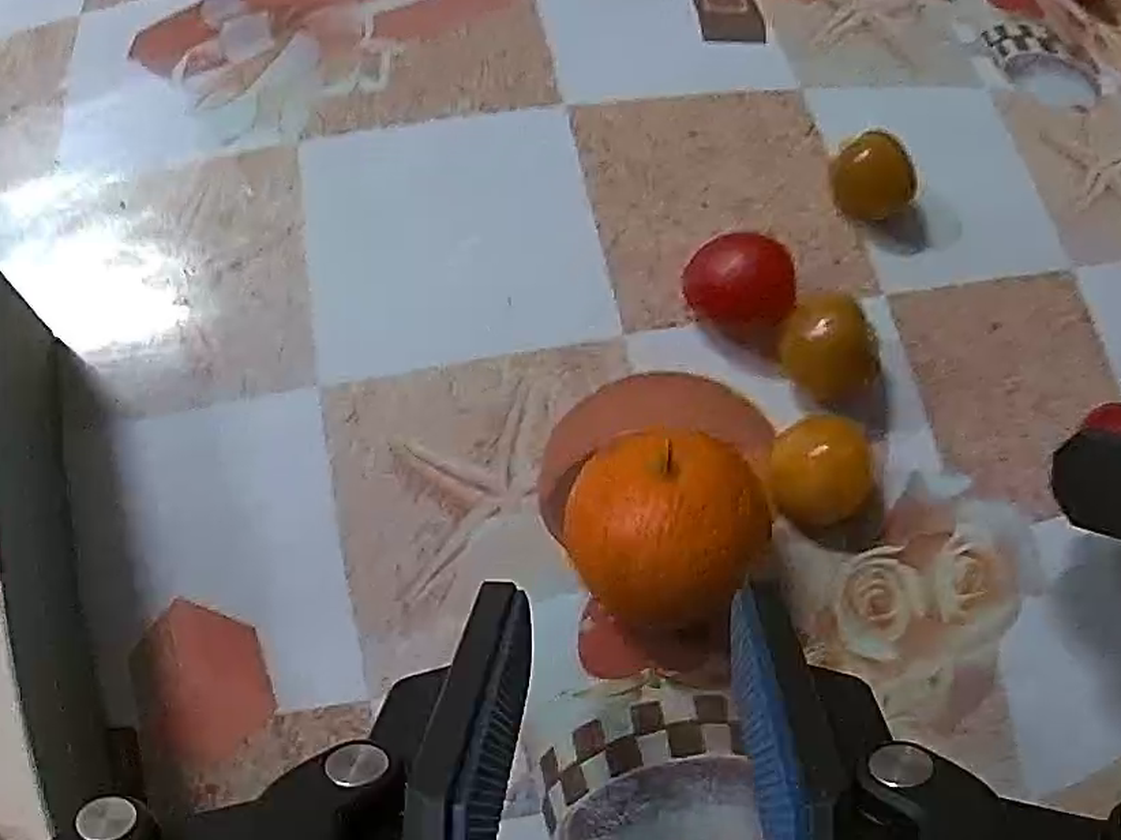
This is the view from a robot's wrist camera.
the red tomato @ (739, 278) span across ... 2.4 centimetres.
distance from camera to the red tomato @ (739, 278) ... 17.3 centimetres.
